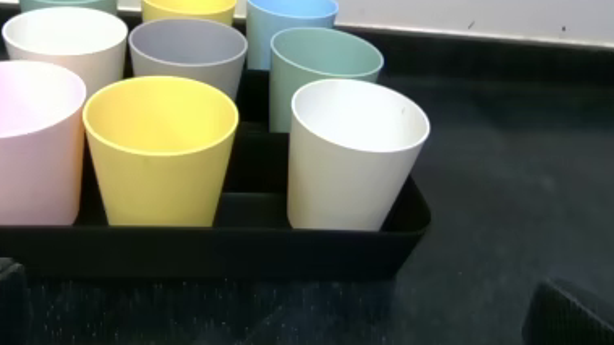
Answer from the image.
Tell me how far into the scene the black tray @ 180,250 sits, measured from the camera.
Measured from the camera, the black tray @ 180,250 is 0.277 metres away.

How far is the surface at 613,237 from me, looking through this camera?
Measured from the camera, the surface at 613,237 is 0.389 metres away.

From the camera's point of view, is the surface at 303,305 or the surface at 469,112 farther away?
Between the surface at 469,112 and the surface at 303,305, the more distant from the lens is the surface at 469,112.

